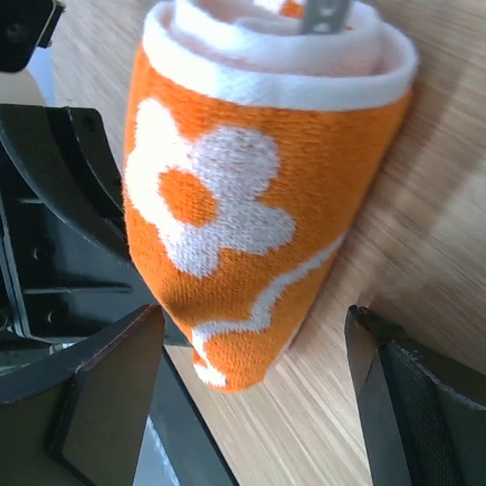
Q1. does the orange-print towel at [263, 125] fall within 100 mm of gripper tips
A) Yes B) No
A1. A)

